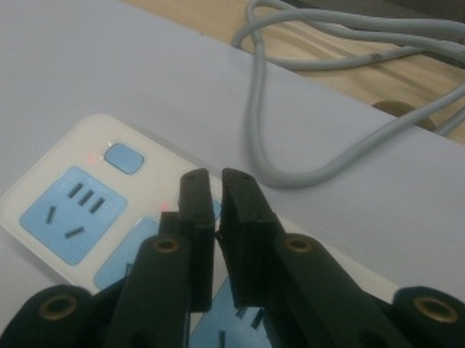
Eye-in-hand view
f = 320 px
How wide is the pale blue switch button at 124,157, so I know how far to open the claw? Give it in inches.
0.4
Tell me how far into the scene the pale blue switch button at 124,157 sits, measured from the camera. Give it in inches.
5.8
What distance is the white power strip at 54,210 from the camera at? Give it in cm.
13.4
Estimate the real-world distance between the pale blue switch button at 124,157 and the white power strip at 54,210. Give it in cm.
3.8
